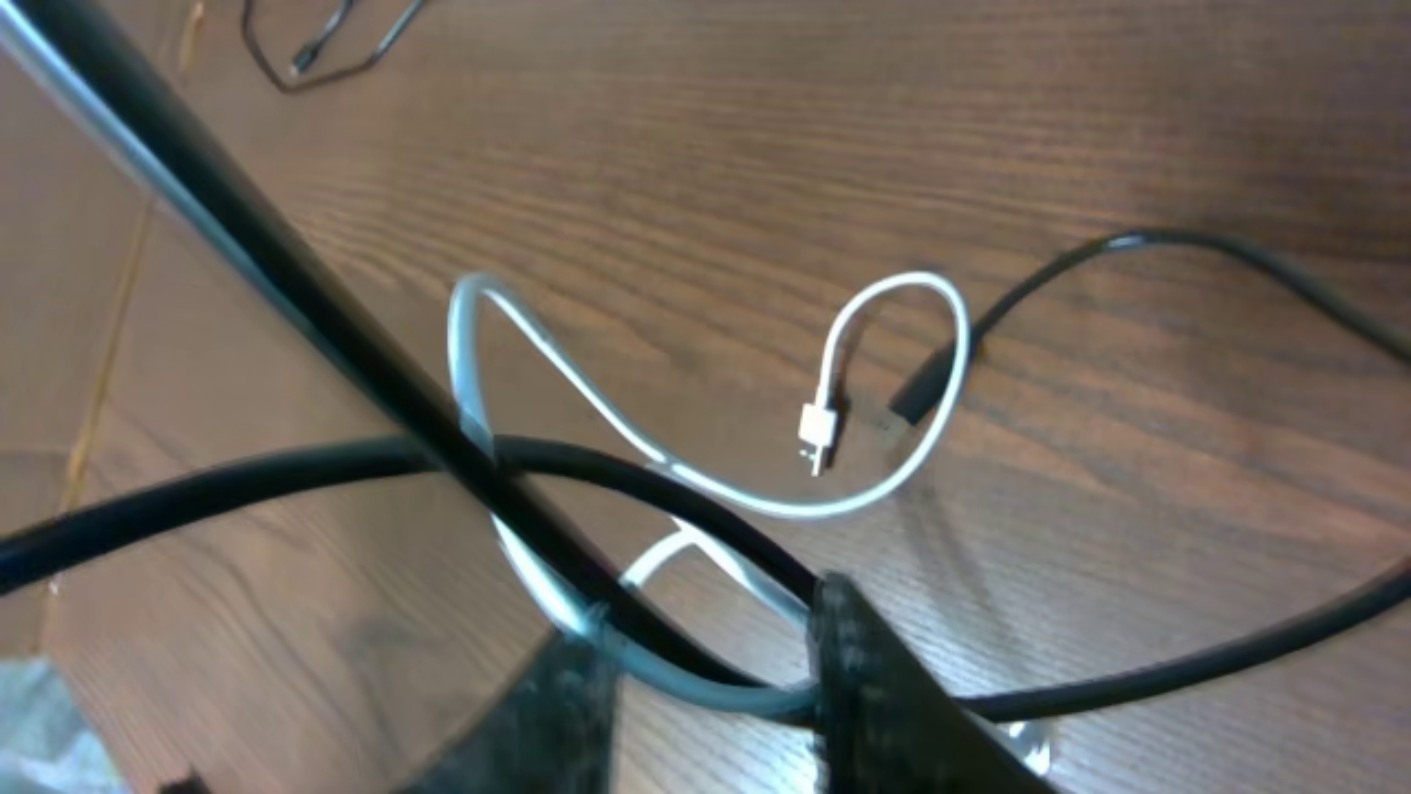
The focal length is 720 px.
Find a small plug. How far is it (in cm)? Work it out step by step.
Position in the image: (821, 417)
Edge pixels: (811, 475), (821, 405)
Apparent size = sqrt((821 - 811)^2 + (475 - 405)^2) = 71 px
Physical size: about 2.8 cm
Distance = focal length * physical size / apparent size = 720 * 2.8 / 71 = 28.4 cm
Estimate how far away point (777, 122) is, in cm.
31.1
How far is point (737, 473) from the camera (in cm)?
30.0
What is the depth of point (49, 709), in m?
0.751
